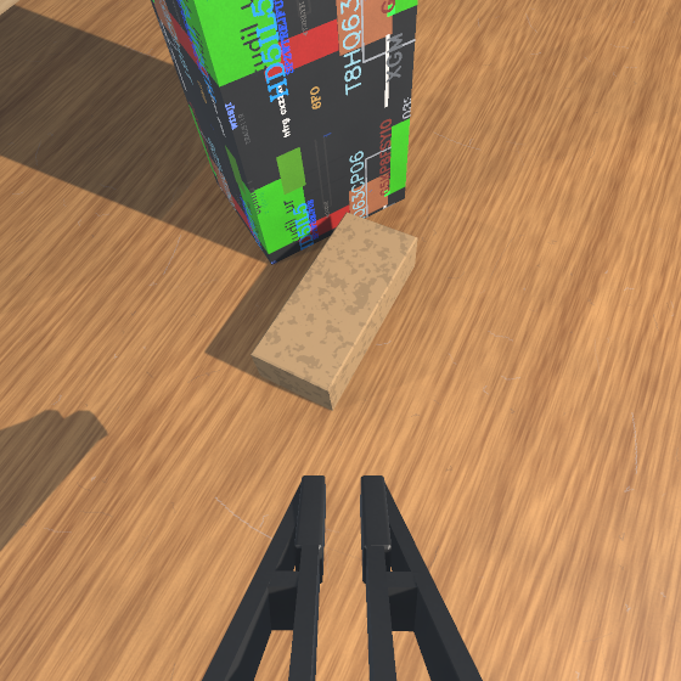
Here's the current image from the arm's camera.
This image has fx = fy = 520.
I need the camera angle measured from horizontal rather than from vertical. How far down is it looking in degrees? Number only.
61
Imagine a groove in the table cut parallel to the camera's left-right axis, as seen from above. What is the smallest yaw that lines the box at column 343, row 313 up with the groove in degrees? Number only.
62
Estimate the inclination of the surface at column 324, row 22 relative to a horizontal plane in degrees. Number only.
90
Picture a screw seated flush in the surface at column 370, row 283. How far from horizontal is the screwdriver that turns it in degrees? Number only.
90
